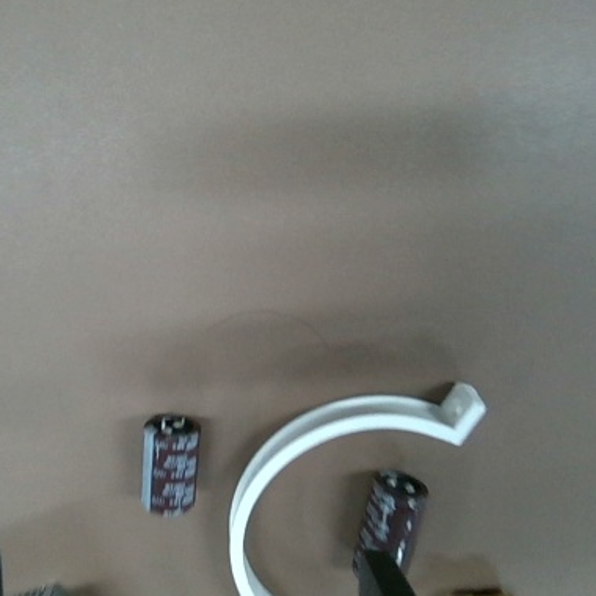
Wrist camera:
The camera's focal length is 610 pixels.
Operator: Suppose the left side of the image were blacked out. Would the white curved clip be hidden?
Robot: No
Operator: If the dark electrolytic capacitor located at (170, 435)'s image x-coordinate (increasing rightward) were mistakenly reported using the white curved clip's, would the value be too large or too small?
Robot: Too large
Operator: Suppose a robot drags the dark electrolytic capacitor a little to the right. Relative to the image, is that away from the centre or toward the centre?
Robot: Toward the centre
